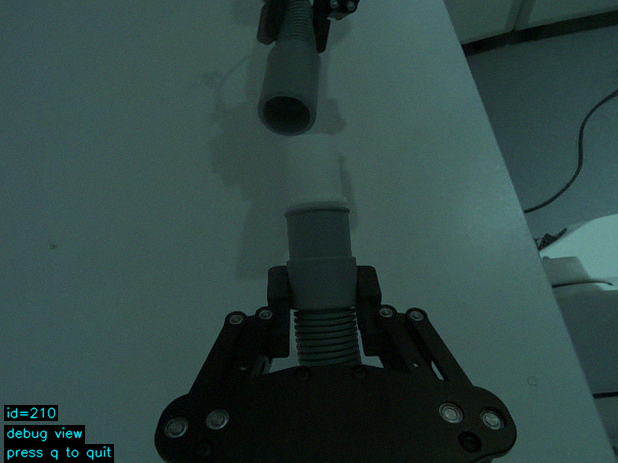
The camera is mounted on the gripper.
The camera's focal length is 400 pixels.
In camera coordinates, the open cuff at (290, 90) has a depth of 0.193 m.
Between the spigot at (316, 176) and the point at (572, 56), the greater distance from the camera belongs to the point at (572, 56).
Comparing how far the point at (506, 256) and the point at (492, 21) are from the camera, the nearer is the point at (506, 256).
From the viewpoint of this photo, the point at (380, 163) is 0.275 m away.
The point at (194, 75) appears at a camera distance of 0.341 m.
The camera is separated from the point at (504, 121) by 1.122 m.
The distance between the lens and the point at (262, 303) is 0.250 m.
